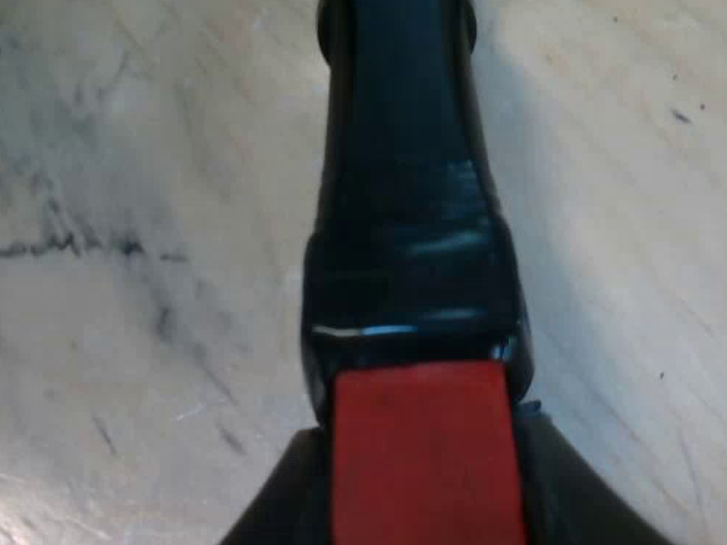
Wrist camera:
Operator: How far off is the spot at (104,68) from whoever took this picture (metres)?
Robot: about 0.179 metres
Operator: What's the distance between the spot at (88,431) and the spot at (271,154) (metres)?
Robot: about 0.059 metres
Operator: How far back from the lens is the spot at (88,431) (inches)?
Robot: about 5.9 inches
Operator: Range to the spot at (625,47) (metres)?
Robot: about 0.177 metres
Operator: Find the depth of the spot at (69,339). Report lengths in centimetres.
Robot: about 15.7 centimetres
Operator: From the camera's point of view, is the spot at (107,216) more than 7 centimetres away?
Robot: yes
